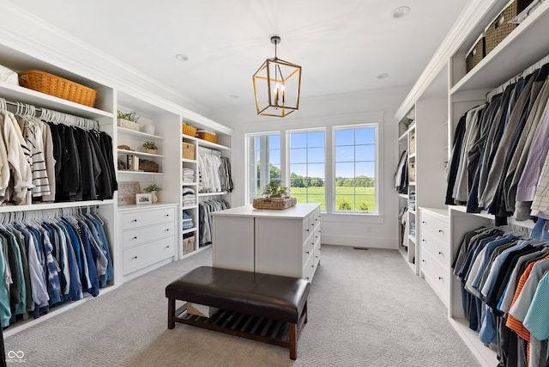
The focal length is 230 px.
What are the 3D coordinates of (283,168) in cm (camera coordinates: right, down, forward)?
(18, -31, 471)

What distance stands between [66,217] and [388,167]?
4421 millimetres

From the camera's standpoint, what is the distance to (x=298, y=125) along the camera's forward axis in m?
4.52

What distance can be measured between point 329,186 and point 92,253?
3.57 meters

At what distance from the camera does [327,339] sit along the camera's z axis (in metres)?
1.70

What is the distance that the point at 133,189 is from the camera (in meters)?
3.40

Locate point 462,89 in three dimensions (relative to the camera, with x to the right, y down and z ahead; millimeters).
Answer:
(1448, -719, 1795)

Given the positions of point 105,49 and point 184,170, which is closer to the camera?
point 105,49

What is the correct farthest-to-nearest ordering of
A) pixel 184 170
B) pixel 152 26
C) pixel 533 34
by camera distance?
1. pixel 184 170
2. pixel 152 26
3. pixel 533 34

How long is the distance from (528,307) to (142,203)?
12.4 ft

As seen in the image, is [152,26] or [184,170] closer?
[152,26]

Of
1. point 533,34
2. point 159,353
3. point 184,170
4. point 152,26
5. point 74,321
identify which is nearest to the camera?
point 533,34

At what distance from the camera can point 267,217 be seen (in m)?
2.05

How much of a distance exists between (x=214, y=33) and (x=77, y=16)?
1.27m

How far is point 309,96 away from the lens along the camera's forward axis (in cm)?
436

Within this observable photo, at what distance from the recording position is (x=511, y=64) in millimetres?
1432

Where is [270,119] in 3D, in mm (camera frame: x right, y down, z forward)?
(-78, -1294, 4695)

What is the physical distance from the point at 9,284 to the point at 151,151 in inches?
83.9

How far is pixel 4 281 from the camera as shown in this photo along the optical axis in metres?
1.70

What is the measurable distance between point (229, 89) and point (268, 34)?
5.49 feet

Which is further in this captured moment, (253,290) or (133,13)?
(133,13)

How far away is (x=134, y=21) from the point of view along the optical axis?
2.28 metres

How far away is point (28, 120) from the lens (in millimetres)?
1948
